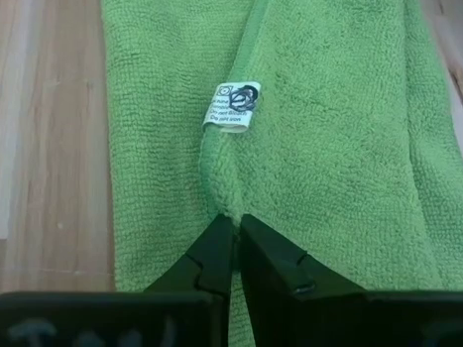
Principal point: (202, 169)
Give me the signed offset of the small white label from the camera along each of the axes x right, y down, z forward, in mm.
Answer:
(12, -27, 126)
